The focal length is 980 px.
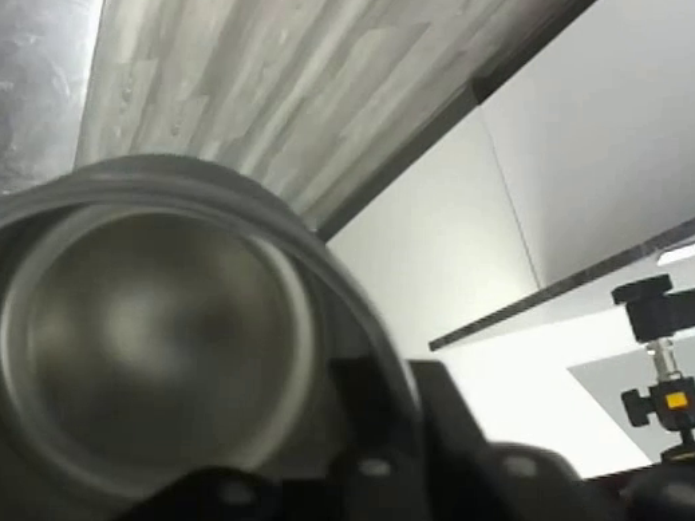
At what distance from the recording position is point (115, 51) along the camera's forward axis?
3041mm

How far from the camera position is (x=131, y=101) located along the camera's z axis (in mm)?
3480

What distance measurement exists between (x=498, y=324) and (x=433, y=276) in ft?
4.00

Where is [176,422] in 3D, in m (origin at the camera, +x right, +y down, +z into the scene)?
(-0.039, 0.037, 0.218)

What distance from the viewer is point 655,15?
131.80 inches

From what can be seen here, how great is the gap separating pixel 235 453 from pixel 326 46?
3.43m

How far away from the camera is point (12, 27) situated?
749 millimetres

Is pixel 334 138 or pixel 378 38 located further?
pixel 334 138

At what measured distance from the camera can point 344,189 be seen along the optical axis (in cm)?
577.3

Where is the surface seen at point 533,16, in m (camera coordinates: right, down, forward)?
(0.692, -0.924, 3.919)

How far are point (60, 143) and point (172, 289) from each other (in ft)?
2.79

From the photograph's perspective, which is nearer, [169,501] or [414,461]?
[169,501]

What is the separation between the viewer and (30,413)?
0.665ft

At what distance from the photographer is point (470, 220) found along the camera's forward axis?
4.58 metres

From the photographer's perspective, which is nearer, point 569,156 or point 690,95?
point 690,95

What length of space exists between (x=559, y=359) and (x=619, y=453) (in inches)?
17.52

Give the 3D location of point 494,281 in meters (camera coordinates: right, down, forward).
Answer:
(0.633, 0.098, 4.443)

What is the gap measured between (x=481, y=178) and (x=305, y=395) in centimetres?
431.7

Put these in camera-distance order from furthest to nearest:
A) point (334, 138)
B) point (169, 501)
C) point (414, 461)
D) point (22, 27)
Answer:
point (334, 138) → point (22, 27) → point (414, 461) → point (169, 501)

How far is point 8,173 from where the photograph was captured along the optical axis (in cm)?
106.0

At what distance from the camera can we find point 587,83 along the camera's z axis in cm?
371.2

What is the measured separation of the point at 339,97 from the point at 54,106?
3302 mm

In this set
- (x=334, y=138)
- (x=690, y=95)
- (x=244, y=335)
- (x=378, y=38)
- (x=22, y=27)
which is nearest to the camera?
(x=244, y=335)
